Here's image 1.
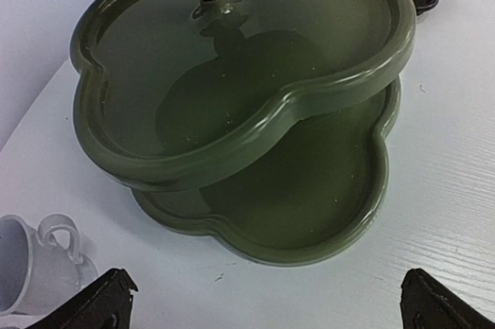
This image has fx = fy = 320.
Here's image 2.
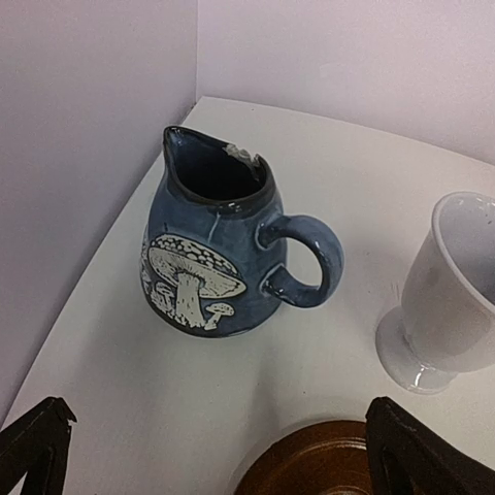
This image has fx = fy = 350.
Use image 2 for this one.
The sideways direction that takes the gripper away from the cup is left.
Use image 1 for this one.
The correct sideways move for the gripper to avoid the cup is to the right.
